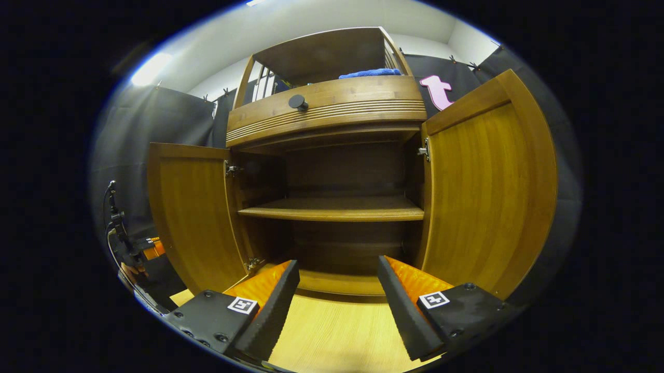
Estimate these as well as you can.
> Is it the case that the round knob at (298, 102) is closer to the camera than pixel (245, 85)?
yes
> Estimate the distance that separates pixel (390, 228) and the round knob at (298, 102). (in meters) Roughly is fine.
~0.73 meters
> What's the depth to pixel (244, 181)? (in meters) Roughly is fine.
~0.53 meters
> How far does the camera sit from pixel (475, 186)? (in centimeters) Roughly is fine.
~15 centimeters
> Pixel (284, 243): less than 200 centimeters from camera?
yes
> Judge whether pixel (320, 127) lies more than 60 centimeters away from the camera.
no
